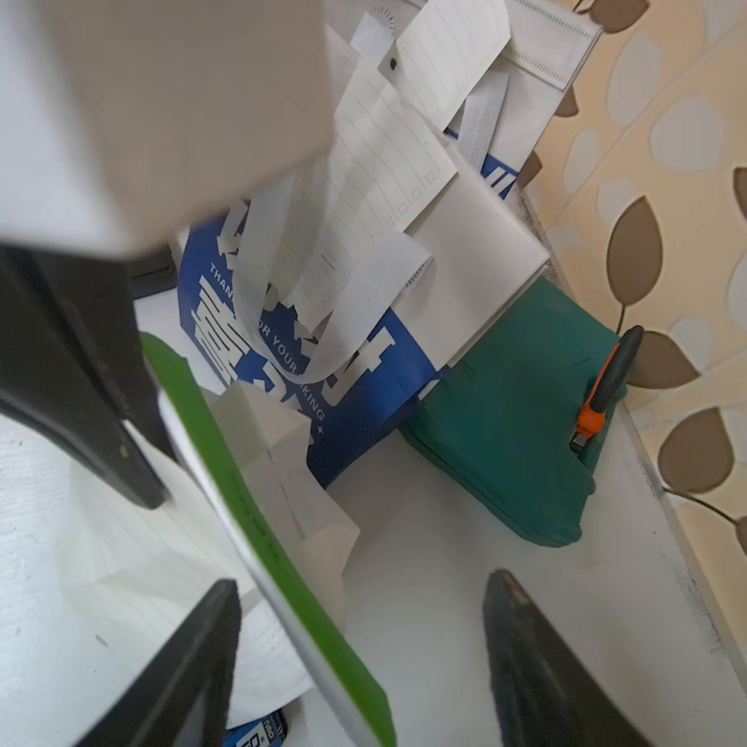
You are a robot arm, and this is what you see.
Tell the distance of the fingers tips to the orange-and-black knife at x=607, y=381. -> 39.1 centimeters
